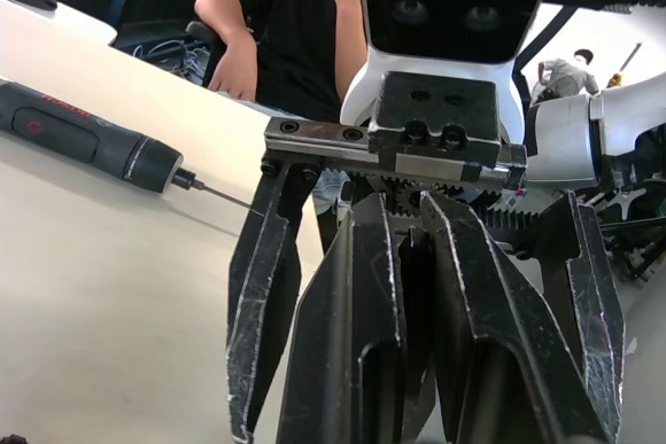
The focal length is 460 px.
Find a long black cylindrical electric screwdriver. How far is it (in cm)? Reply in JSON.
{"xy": [49, 123], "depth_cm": 33.3}
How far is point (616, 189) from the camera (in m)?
0.278
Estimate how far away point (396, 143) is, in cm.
11.5
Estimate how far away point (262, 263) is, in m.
0.101
